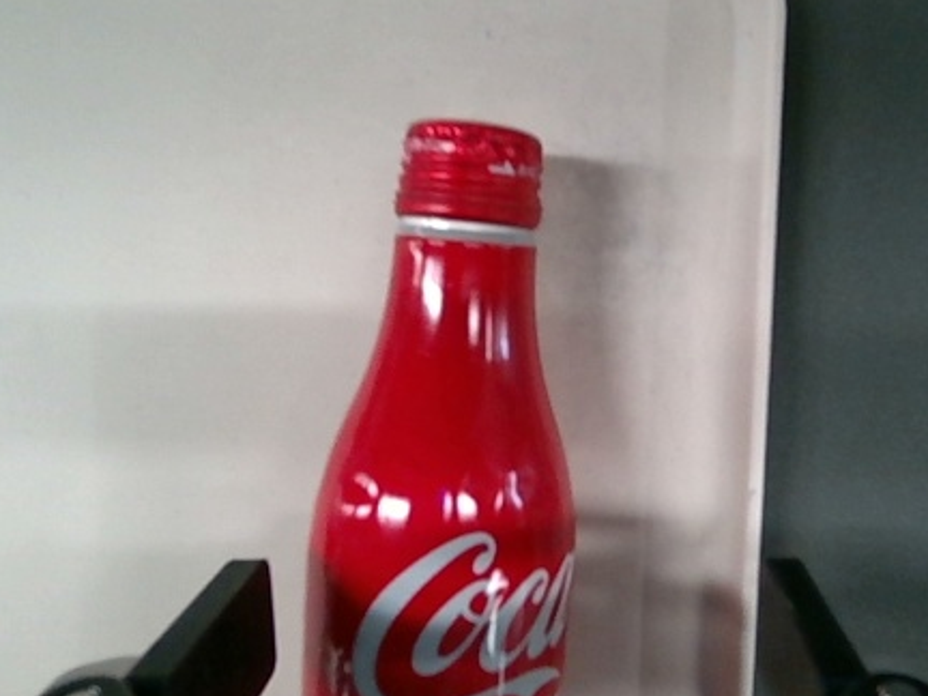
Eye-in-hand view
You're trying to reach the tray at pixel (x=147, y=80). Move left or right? Left
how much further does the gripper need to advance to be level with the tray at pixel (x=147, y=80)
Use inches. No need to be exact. 3 in
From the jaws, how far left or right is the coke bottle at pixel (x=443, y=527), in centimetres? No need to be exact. Left by 1 cm
